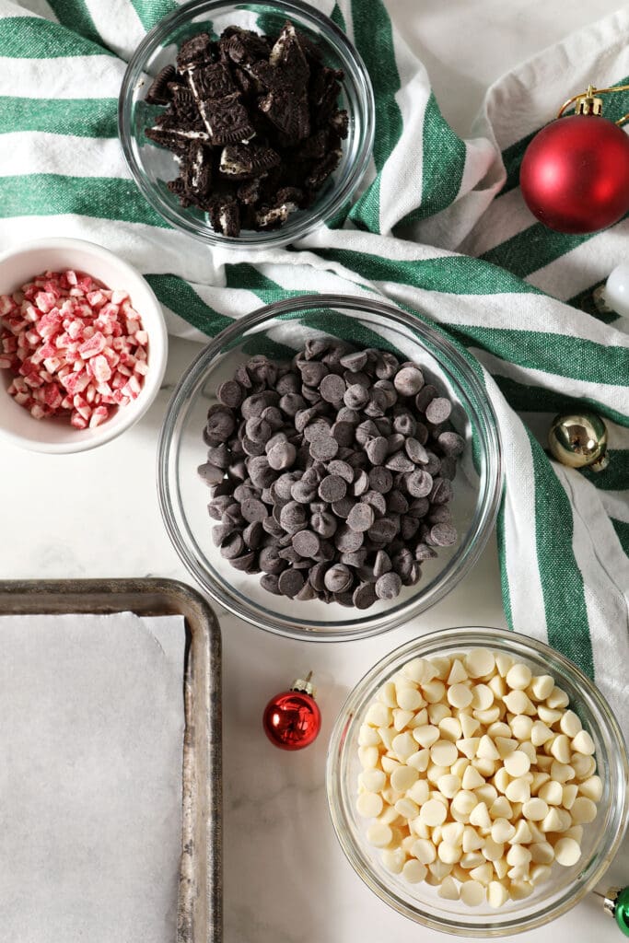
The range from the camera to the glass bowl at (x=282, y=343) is 69.8 cm.
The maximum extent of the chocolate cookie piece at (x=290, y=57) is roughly 3.2 cm.
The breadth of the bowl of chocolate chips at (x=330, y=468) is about 17.9 cm.
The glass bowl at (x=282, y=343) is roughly 18.0 cm across.
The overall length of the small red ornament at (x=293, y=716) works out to 4.2 cm.
